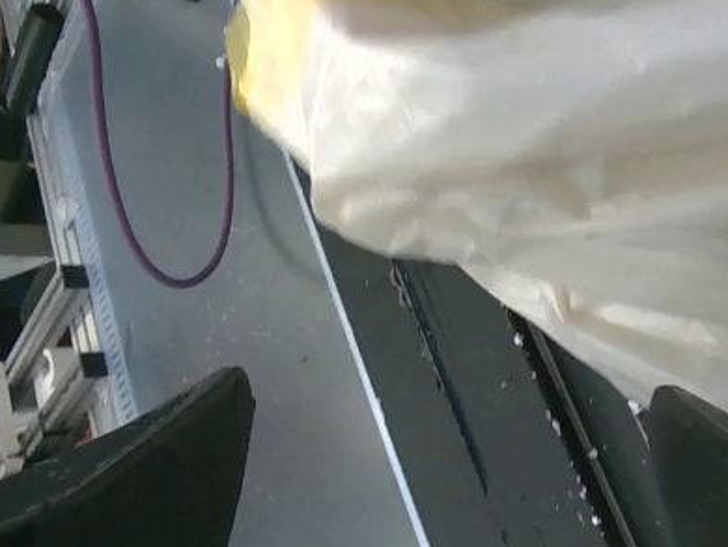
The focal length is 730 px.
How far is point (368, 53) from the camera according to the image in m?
0.14

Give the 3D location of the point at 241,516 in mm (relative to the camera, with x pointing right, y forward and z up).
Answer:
(-97, 594, -195)

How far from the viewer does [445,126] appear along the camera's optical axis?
0.14m

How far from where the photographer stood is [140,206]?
0.74m

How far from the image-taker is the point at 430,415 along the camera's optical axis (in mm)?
430

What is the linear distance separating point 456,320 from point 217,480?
29.5 cm

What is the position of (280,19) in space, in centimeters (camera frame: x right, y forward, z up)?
(-1.7, 15.8, 5.3)

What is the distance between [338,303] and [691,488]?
391 mm

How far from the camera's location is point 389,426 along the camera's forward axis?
18.01 inches

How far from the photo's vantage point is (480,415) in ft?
1.32

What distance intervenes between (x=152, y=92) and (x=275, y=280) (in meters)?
0.28

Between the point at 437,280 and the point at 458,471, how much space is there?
11.1cm

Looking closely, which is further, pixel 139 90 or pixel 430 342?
pixel 139 90

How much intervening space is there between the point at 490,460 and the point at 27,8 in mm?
906

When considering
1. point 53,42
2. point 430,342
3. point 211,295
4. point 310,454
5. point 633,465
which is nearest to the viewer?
point 633,465

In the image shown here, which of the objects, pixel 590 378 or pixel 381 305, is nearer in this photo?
pixel 590 378

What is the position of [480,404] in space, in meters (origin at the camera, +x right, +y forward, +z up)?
(0.065, 0.401, -0.073)

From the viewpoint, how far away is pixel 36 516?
83mm

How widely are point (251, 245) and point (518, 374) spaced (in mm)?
274

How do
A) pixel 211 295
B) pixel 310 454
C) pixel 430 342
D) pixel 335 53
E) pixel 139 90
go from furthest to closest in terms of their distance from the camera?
pixel 139 90 → pixel 211 295 → pixel 310 454 → pixel 430 342 → pixel 335 53

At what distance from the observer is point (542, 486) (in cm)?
36.8

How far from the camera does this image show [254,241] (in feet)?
1.91

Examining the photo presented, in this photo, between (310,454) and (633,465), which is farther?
(310,454)
